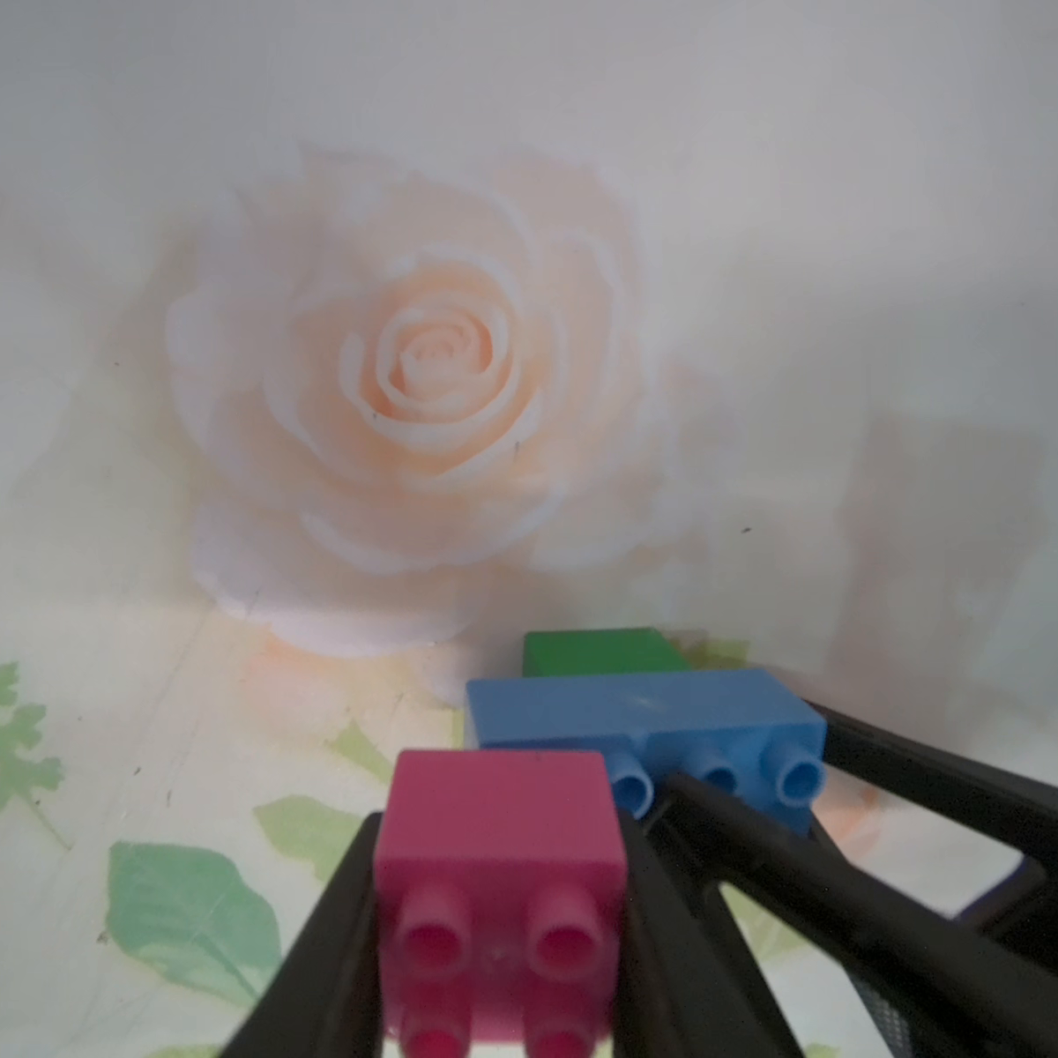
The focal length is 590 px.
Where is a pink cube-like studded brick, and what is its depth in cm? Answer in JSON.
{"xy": [500, 857], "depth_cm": 7.5}
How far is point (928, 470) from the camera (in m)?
0.151
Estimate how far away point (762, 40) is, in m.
0.121
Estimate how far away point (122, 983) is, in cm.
13.7
